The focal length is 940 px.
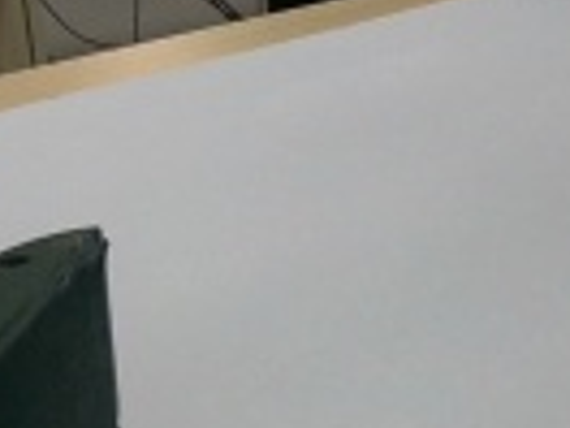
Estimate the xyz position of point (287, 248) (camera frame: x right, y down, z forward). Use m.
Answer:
(0.002, 0.014, 0.383)

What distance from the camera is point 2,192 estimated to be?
1.388ft

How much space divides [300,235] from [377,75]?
0.177 meters

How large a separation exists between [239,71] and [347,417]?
0.291 meters

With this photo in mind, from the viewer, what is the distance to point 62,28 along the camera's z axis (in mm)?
2209

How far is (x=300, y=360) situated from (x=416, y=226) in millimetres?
101

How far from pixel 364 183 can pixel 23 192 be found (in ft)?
0.494

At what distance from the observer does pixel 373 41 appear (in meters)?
0.588

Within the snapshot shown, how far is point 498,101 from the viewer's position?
0.509 metres

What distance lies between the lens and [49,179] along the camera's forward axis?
433 mm

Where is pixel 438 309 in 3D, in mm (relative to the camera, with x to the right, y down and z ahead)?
(58, 35, 346)

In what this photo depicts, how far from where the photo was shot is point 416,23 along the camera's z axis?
615 millimetres

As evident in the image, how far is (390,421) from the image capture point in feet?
0.966

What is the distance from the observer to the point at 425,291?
0.356 metres

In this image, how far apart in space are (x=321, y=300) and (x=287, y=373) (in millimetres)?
43

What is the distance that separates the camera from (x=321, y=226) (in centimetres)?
39.8

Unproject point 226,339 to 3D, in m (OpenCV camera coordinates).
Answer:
(-0.019, 0.044, 0.332)
